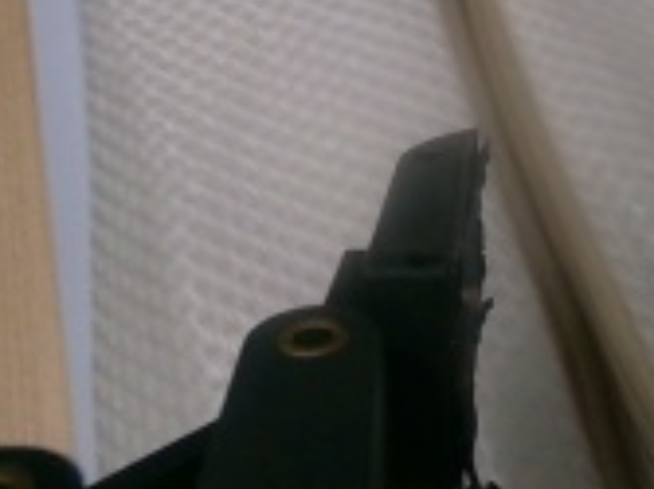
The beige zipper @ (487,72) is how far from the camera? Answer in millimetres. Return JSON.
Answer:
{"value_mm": 155}
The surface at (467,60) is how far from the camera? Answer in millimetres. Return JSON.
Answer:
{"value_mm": 157}
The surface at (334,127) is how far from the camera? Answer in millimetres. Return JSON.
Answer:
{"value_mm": 158}
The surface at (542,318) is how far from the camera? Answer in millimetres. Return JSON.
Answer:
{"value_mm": 139}
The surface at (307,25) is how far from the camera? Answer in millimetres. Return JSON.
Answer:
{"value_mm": 166}
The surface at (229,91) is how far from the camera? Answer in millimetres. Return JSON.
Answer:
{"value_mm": 165}
